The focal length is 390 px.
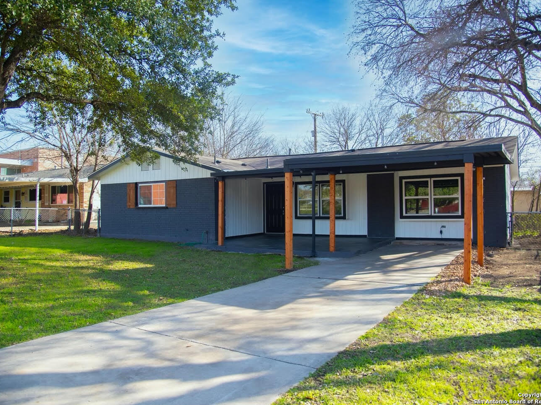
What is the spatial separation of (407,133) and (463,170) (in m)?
13.6

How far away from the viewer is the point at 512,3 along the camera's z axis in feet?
28.5

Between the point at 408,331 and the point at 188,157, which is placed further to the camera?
the point at 188,157

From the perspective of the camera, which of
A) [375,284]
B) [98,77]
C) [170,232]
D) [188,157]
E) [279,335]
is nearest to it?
[279,335]

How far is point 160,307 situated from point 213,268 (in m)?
3.25

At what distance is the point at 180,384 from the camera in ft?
11.0

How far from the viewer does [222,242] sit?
12715mm

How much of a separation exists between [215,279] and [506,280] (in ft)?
18.1

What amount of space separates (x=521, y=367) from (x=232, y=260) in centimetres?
748

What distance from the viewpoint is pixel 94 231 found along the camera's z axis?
60.8ft

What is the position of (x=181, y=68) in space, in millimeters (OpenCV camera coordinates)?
(-2072, -3134, 9127)

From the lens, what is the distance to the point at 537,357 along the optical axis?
381 cm

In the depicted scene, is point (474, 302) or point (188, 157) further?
point (188, 157)

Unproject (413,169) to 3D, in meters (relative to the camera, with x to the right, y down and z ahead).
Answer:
(4.31, -1.00, 12.03)

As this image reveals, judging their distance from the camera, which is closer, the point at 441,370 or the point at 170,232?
the point at 441,370

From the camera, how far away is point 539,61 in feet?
36.0

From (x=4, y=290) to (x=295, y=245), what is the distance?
778 centimetres

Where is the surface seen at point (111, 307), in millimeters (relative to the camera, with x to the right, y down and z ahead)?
(-2391, 1578, 5846)

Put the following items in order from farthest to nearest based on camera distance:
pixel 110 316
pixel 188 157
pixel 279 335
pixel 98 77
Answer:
pixel 188 157
pixel 98 77
pixel 110 316
pixel 279 335

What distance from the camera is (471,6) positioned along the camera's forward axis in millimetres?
8767

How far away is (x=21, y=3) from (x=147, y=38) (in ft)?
10.6

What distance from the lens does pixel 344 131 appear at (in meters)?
33.1

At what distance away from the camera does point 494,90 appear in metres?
13.1
